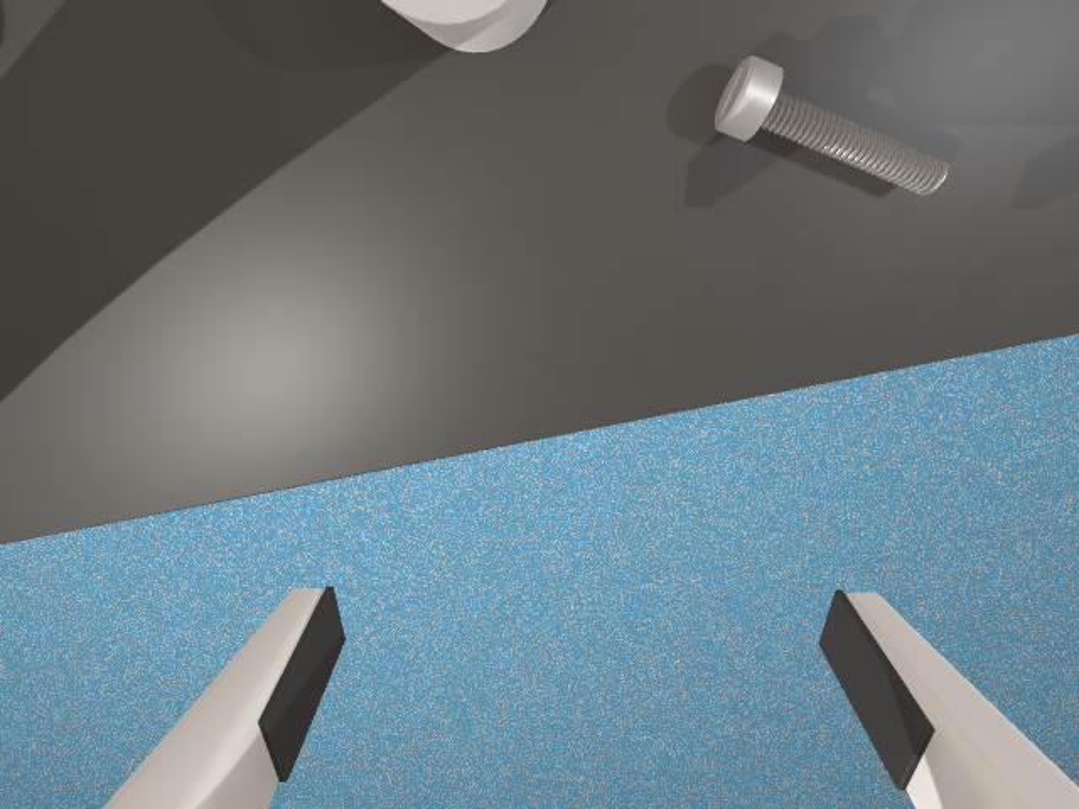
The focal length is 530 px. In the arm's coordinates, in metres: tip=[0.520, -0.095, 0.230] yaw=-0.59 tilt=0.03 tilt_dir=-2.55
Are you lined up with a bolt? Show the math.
Bolt: pixel (818, 128)
Where the gripper would land: (567, 355)
Offset right in the picture ≈ 0.081 m
Offset up in the picture ≈ 0.087 m
Picture right, in the arm's axes = (cos(yaw), sin(yaw)) = (cos(-0.59), sin(-0.59)) = (0.831, -0.556)
Picture up, in the arm's axes = (-sin(yaw), cos(yaw)) = (0.556, 0.831)
Move = offset right × picture right + offset up × picture up = 0.081 × (0.831, -0.556) + 0.087 × (0.556, 0.831) = (0.116, 0.027) m
Target = tip + move = (0.520, -0.095) + (0.116, 0.027) = (0.636, -0.068) m
Distance to move = √(0.116² + 0.027²) = 0.119 m
Lined up (within 0.02 m)? 0.119 ≥ 0.02, so no
